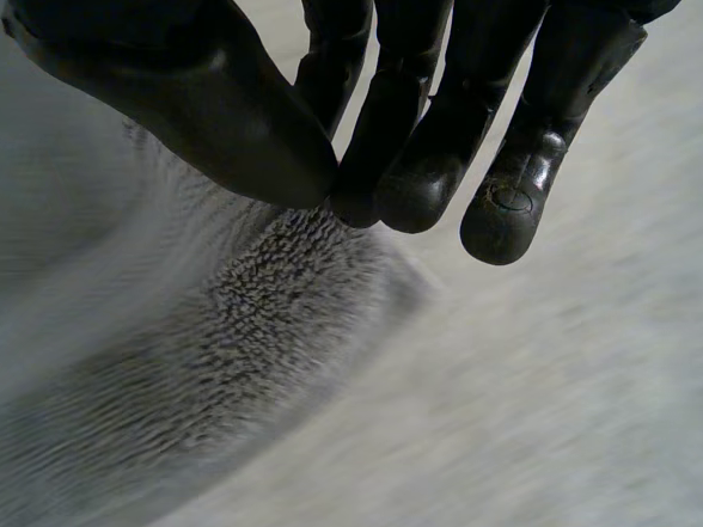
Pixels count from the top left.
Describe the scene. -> A black robotic hand reaches in from the top of the view, with its thumb and fingertips at a grey, fuzzy, towel-like cloth. The cloth fills much of the left side and lies over a pale surface. Parts of the picture are blurred.
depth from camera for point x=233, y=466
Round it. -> 53 cm
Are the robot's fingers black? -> Yes, the robot's fingers are black.
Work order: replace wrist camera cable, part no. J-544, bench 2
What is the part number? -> The part number is J-544.
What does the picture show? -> It shows a black robotic hand at the edge of a grey, textured cloth above a pale surface.
